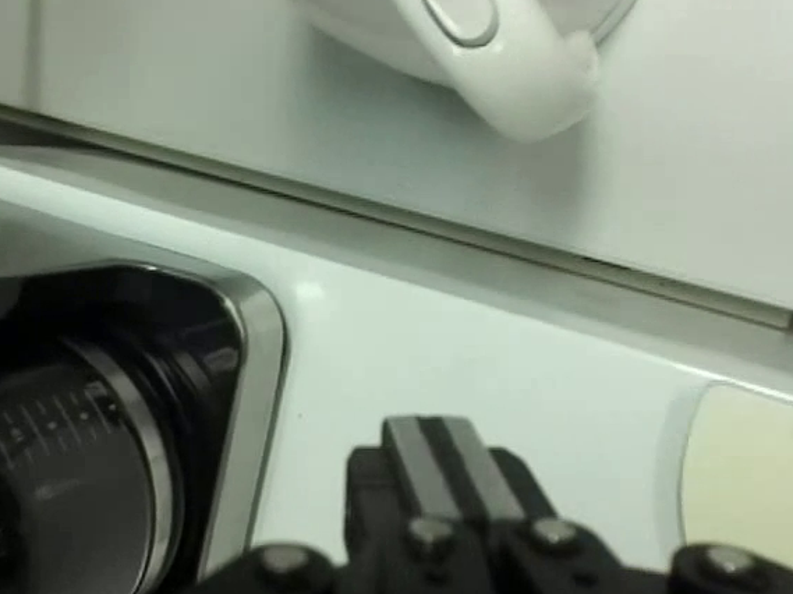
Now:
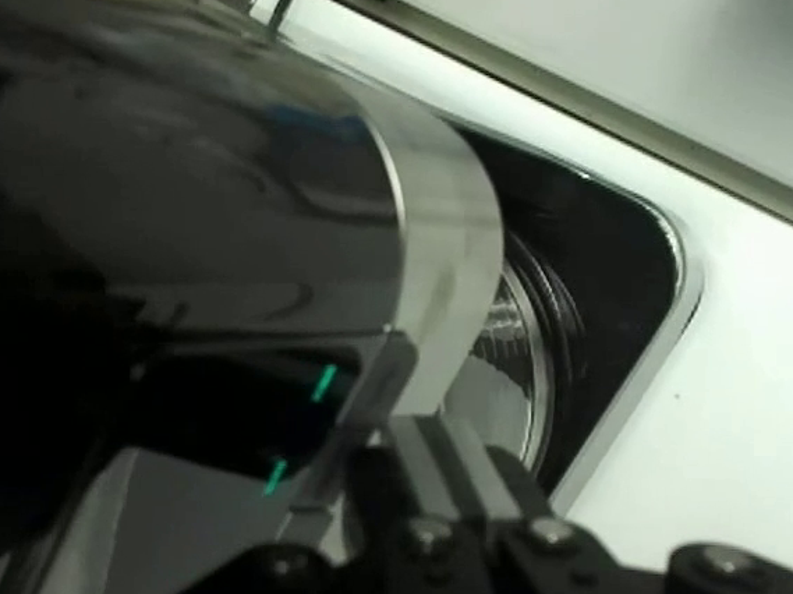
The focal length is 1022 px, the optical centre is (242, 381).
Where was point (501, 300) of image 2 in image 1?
[93, 393]
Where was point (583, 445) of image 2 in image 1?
[217, 482]
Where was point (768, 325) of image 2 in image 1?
[342, 344]
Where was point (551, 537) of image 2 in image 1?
on the gripper
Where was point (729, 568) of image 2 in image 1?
on the gripper
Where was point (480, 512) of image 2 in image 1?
on the gripper
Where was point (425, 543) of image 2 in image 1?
on the gripper
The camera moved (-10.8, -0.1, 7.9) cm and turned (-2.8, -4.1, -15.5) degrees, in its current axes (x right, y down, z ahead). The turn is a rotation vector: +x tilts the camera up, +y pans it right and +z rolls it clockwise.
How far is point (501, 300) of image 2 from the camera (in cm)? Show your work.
Same point in image 1: (93, 393)
Lens distortion: small
Corrected for the turn = (93, 393) rotated by (2.8, 4.1, 15.5) degrees = (175, 313)
Disparity in x = 175 - 501 = -326 px
Pixels from centre = 175 - 242 = -67 px
Depth = (focal length * move right - pixels from centre * move ahead) / disparity = (1022 * (-10.8) - (-67) * 7.9) / (-326) = (-11037.6 - (-529.3)) / (-326) = -10508.3 / (-326) = 32.2 cm
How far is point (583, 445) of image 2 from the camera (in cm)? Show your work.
Same point in image 1: (217, 482)
Lens distortion: small
Corrected for the turn = (217, 482) rotated by (2.8, 4.1, 15.5) degrees = (270, 432)
Disparity in x = 270 - 583 = -313 px
Pixels from centre = 270 - 242 = 28 px
Depth = (focal length * move right - pixels from centre * move ahead) / disparity = (1022 * (-10.8) - 28 * 7.9) / (-313) = (-11037.6 - 221.2) / (-313) = -11258.8 / (-313) = 36.0 cm
